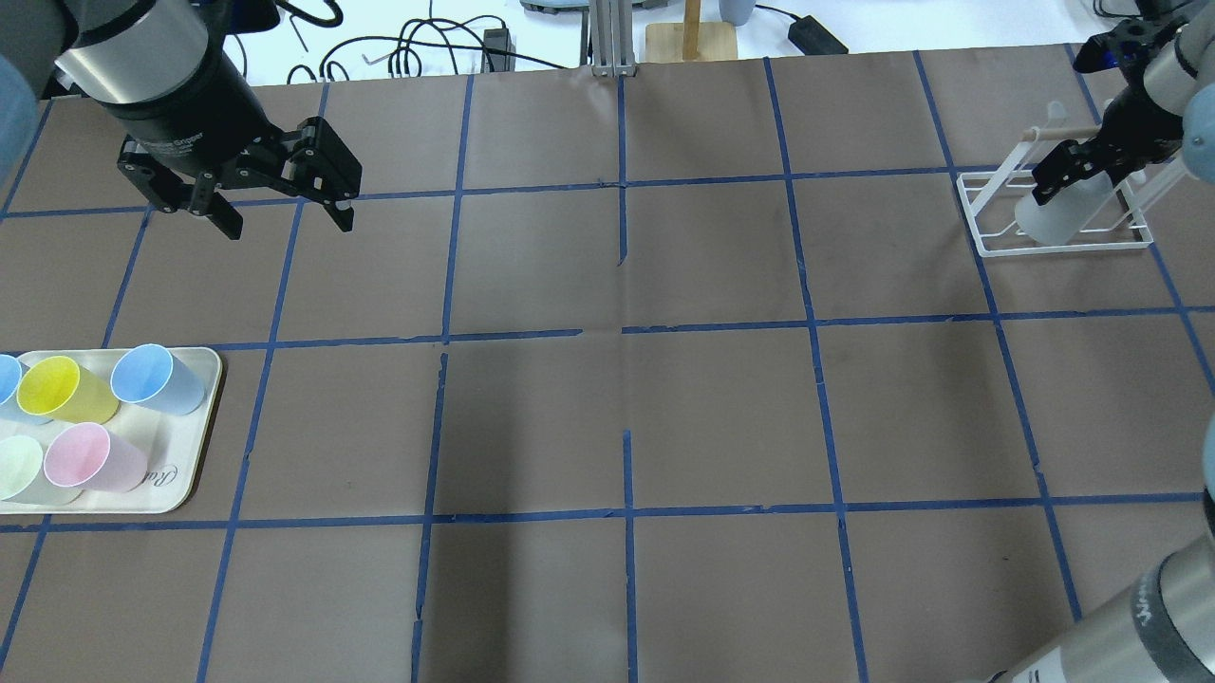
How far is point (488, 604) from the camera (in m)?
0.750
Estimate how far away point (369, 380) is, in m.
0.873
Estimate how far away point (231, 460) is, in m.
0.838
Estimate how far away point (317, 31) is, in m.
1.273
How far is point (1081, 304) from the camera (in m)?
0.863
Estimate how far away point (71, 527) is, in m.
0.813
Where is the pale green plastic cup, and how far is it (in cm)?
(22, 470), 80.1 cm
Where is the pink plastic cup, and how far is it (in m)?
(86, 456), 0.810 m
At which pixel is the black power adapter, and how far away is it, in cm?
(808, 34), 116.4 cm
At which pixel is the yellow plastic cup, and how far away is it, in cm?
(54, 385), 84.3 cm
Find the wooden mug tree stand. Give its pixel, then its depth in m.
(691, 39), 1.142 m
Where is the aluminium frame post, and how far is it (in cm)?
(611, 21), 97.2 cm
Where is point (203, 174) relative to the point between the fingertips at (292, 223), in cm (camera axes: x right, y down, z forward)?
-1.6, -1.7, -9.1
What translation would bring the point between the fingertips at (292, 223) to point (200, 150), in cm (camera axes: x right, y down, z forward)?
0.8, -2.1, -13.4
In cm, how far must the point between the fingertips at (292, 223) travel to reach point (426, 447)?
37.3
